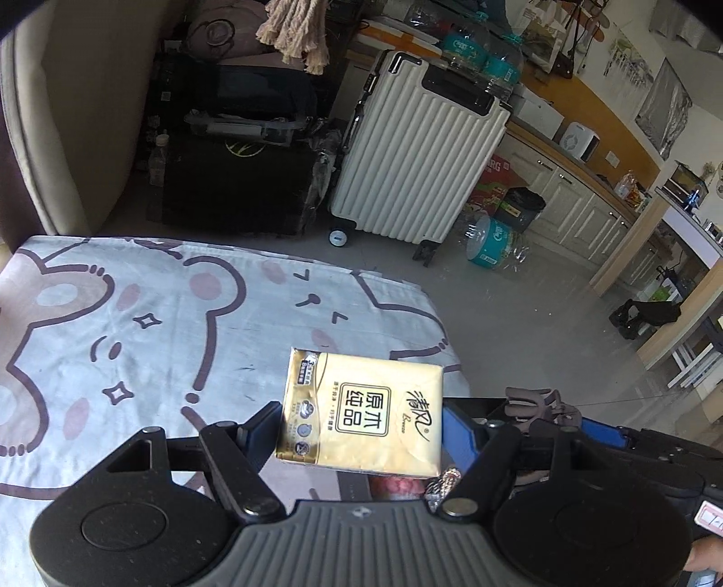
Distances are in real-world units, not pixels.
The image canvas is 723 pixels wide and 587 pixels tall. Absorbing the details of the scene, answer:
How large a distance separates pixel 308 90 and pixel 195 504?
84.7cm

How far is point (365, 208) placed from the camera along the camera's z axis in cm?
84.0

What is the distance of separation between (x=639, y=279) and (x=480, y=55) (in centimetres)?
211.9

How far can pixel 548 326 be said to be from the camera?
1057 millimetres

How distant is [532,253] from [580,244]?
1.677ft

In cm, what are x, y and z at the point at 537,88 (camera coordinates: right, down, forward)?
(103.3, -142.7, 139.7)

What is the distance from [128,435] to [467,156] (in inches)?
34.72

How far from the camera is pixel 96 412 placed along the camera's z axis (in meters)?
0.248

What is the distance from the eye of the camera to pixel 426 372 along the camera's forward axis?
14.7 centimetres

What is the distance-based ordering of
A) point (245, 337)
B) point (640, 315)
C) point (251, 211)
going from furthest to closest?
point (640, 315)
point (251, 211)
point (245, 337)

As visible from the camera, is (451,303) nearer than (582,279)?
Yes

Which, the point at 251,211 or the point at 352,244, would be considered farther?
the point at 352,244

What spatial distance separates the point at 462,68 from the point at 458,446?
1421 millimetres

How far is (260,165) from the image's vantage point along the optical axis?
2.137 feet

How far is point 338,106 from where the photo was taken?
3.298 ft

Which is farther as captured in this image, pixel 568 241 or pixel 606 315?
pixel 568 241

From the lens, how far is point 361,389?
14.2cm

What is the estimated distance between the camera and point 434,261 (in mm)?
1027

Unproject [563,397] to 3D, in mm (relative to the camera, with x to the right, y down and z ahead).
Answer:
(578, 190, 827)

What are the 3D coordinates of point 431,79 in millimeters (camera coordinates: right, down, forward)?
(156, -563, 588)

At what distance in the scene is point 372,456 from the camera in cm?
13.0

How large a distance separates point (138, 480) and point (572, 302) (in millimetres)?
1619

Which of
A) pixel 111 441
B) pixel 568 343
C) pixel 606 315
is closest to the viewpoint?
pixel 111 441
